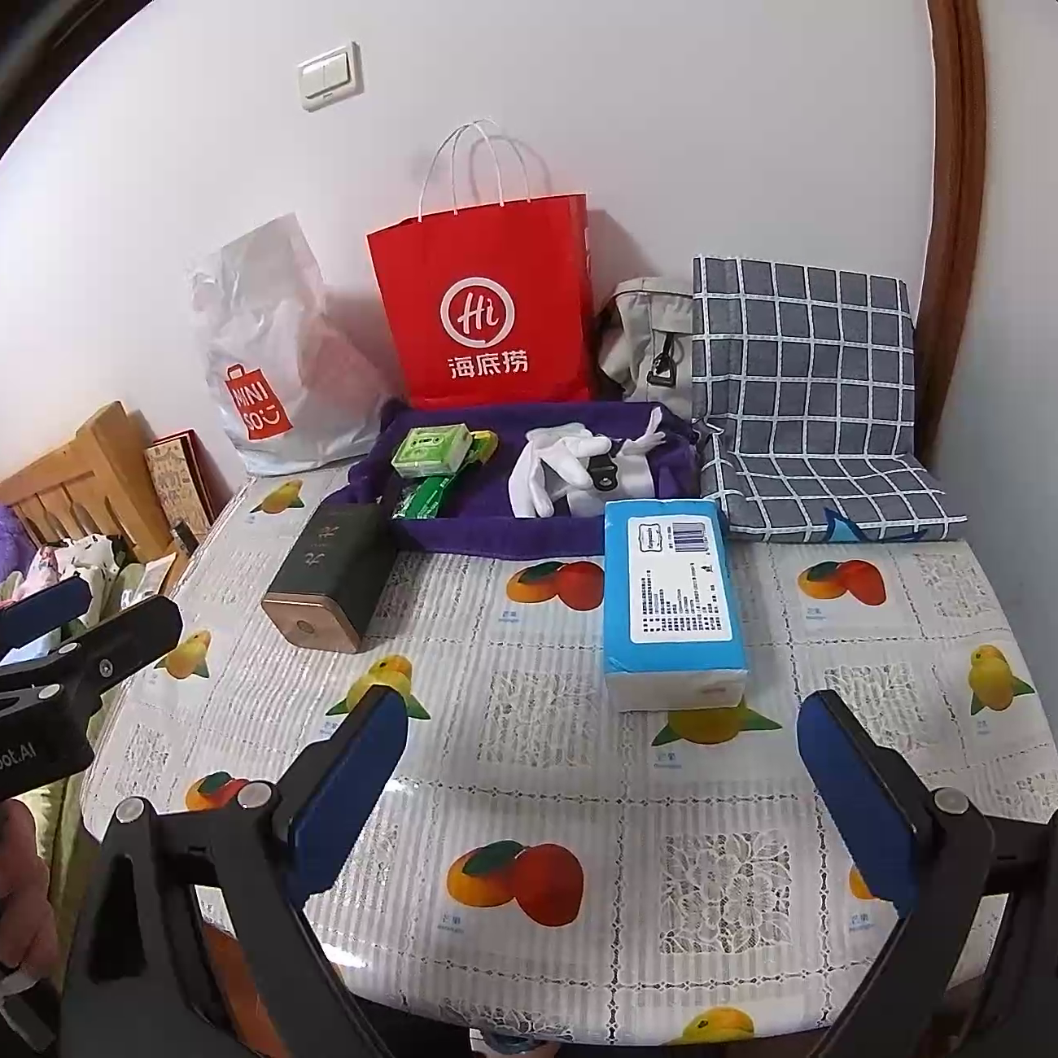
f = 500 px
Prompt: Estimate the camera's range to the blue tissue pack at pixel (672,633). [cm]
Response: 31.2cm

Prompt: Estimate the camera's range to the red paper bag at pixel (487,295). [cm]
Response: 48.4cm

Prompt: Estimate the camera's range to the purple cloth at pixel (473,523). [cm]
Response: 43.0cm

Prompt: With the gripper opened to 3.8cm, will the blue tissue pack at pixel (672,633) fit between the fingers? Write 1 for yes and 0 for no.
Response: 0

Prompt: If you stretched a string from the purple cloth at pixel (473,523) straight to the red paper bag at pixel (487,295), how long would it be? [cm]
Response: 26.0cm

